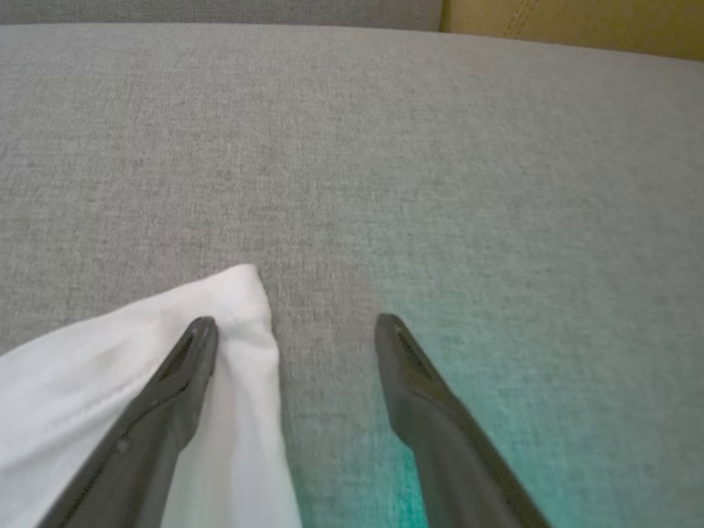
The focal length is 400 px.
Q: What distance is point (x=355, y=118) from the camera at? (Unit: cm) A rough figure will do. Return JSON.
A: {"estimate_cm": 15}
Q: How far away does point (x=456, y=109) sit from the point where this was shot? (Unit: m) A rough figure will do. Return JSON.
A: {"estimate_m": 0.17}
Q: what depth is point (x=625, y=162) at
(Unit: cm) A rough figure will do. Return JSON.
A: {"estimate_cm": 17}
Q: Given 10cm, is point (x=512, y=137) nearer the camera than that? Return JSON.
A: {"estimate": false}
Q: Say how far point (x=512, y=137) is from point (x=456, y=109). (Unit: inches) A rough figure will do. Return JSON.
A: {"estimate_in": 1}
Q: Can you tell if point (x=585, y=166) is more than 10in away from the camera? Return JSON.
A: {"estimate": false}
